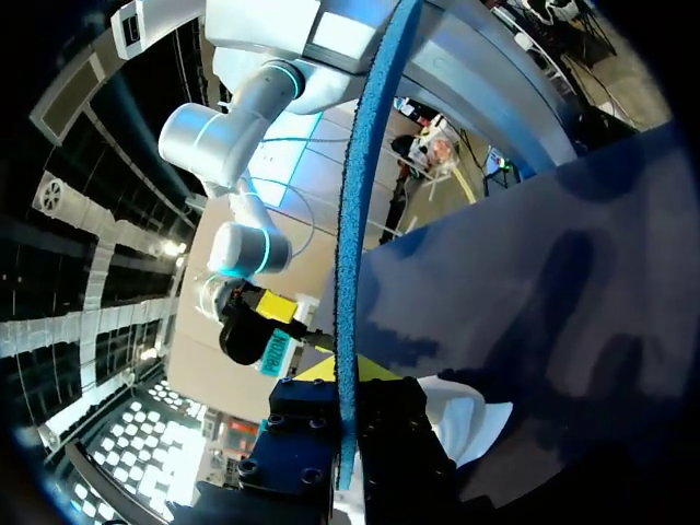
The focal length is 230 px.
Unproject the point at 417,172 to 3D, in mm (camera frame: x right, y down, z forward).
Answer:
(749, -1043, 2292)

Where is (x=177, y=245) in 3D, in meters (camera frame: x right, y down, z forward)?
(-4.793, -0.632, 5.192)

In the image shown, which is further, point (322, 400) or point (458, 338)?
point (458, 338)

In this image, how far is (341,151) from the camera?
2.340 meters

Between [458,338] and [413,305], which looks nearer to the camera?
[458,338]

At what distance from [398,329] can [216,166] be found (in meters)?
0.435

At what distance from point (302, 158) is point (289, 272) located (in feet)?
3.957

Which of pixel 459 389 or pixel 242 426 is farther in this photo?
pixel 242 426

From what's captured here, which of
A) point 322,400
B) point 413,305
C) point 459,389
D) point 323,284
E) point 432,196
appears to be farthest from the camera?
point 323,284

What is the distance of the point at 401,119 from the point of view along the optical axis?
2.241m

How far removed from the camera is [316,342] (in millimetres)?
301

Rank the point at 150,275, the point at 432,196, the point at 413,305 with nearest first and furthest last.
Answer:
1. the point at 413,305
2. the point at 432,196
3. the point at 150,275

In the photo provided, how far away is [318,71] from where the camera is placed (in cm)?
36.3

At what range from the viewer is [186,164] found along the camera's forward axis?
308 millimetres

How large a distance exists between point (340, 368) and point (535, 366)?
21.9 centimetres

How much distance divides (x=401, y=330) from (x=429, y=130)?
2219 millimetres

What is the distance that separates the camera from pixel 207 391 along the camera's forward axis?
78.05 inches

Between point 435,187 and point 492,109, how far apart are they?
5.620ft

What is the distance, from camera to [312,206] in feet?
7.203

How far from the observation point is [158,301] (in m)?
4.619

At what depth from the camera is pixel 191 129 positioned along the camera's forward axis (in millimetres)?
272

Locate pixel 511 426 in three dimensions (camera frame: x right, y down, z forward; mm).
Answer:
(163, 158, 146)

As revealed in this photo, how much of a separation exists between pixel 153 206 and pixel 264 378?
15.586ft
